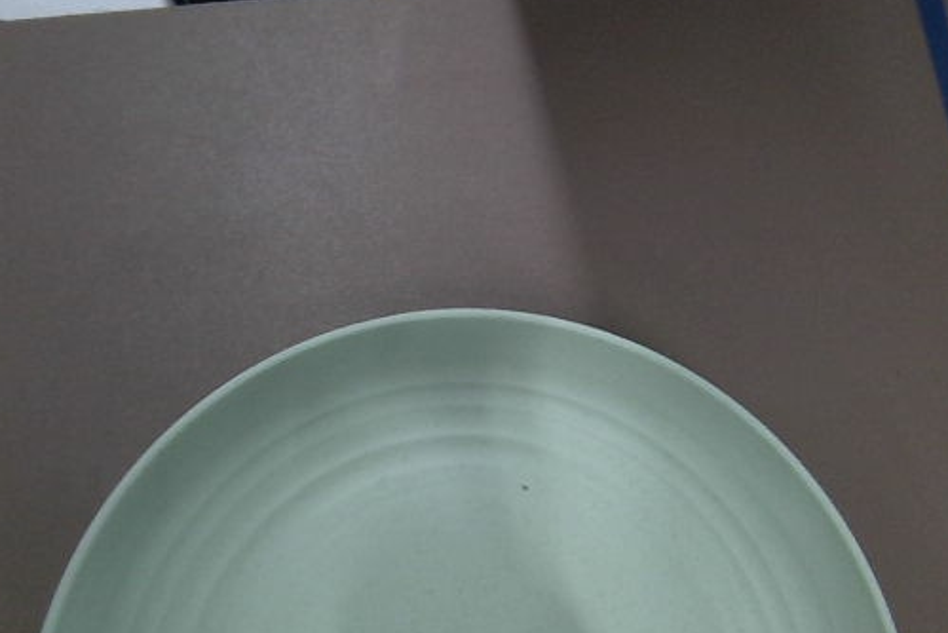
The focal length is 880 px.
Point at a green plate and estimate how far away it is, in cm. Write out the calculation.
Pixel: (432, 516)
Endpoints: (59, 589), (876, 589)
Apparent size = 876 - 59 = 817 px
Actual size ≈ 21.5 cm
Depth = focal length * actual size / apparent size = 880 * 21.5 / 817 = 23.2 cm
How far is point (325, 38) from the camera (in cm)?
28.4
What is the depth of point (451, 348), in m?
0.249
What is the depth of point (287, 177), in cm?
27.3
